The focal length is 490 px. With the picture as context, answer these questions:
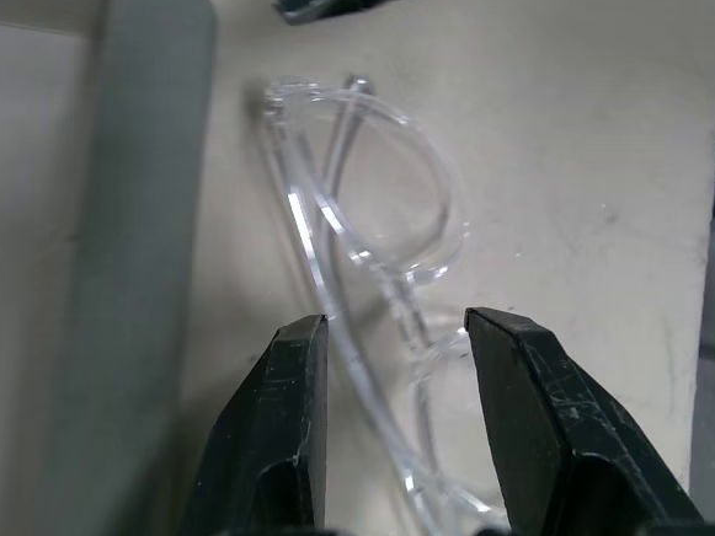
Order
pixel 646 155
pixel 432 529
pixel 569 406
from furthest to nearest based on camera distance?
pixel 646 155 → pixel 432 529 → pixel 569 406

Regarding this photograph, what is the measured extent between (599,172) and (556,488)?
115mm

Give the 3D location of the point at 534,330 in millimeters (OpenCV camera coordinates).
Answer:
(30, 11, 84)

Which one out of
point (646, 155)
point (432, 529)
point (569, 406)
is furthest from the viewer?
point (646, 155)

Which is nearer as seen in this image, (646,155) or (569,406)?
(569,406)

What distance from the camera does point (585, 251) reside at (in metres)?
0.145

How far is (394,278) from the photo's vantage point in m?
0.134

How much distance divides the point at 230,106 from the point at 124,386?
0.262 feet

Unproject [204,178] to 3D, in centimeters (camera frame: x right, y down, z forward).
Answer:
(-4.1, -2.4, 12.9)

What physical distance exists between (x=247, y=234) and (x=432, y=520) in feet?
0.288

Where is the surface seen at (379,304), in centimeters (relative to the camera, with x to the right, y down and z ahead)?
(0.6, 1.0, 13.2)

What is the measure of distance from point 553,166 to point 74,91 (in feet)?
0.445

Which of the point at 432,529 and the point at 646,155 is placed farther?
the point at 646,155

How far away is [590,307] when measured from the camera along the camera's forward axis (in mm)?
142

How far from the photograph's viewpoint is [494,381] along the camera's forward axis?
89 millimetres

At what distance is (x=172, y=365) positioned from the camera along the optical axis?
4.33 inches

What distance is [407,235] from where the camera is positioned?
0.138 metres

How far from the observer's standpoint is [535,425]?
0.071 m

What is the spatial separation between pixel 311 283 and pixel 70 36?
3.55 inches

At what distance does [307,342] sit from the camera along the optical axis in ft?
0.275

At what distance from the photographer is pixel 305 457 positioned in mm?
63

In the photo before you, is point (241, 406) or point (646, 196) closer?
point (241, 406)
